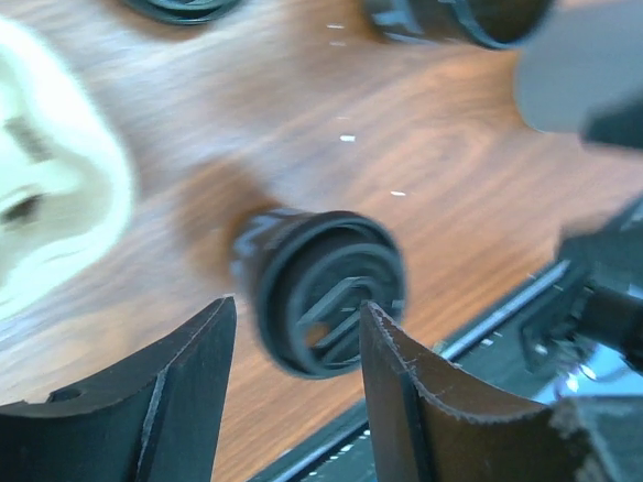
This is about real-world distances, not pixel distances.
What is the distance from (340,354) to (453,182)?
8.37 inches

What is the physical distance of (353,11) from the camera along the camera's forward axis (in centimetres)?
28.4

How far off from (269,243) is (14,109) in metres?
0.13

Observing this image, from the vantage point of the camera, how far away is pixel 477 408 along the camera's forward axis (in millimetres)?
62

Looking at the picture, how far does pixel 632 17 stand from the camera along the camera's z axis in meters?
0.30

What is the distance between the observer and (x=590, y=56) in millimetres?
315

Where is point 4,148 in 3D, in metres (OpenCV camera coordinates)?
(-0.142, -0.042, 0.189)

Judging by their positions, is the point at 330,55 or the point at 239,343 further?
the point at 239,343

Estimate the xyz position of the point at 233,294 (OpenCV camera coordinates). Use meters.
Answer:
(-0.060, 0.037, 0.297)

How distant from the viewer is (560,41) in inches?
13.28

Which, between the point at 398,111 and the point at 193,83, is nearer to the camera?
the point at 193,83

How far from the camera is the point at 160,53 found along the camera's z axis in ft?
0.78

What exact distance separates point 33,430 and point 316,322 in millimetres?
165

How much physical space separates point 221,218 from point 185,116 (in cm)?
6.7

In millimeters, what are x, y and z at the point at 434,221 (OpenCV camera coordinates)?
(97, -17, 370)

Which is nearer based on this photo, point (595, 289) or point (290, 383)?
point (290, 383)

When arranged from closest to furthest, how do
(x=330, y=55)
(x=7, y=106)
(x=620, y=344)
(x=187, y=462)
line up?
(x=187, y=462), (x=7, y=106), (x=330, y=55), (x=620, y=344)

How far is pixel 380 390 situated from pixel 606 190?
1.662 feet

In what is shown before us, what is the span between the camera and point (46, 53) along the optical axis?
0.15 m

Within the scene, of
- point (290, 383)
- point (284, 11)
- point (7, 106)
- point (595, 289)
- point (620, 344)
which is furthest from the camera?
point (595, 289)

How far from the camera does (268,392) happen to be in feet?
1.09

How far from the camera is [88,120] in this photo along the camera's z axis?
6.55 inches

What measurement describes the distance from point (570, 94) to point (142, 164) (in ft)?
1.06
